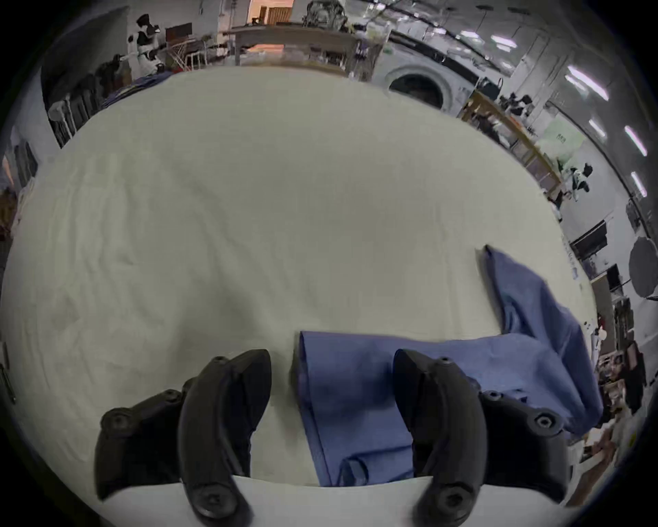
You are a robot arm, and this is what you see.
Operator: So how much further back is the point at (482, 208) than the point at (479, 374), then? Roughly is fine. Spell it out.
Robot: twelve centimetres
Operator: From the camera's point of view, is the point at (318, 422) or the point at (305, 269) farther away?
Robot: the point at (305, 269)
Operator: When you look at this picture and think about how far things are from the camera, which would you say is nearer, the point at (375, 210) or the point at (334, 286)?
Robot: the point at (334, 286)
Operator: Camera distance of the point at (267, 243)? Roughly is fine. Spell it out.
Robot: fourteen centimetres
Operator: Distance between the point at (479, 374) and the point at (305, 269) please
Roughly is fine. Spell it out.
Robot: seventeen centimetres
